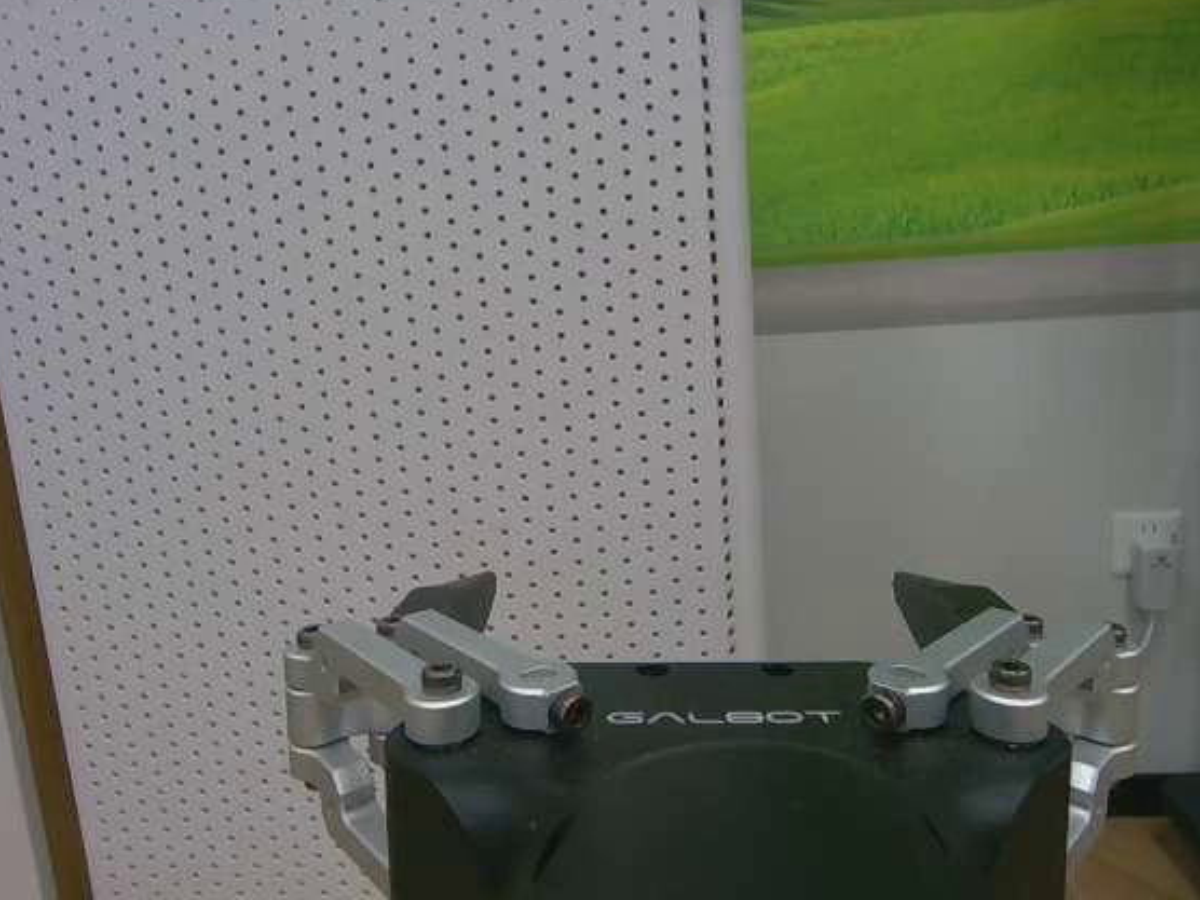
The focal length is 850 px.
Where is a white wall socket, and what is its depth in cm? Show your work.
Position in the image: (1132, 527)
Opposite edges: (1112, 542), (1181, 542)
Size in the image = 1181 - 1112 = 69 px
Actual size ~ 8.3 cm
Distance from the camera = focal length * actual size / size in the image = 850 * 8.3 / 69 = 102.2 cm
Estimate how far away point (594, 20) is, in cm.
54.0
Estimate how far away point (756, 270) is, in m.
1.06
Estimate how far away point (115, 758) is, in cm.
65.5
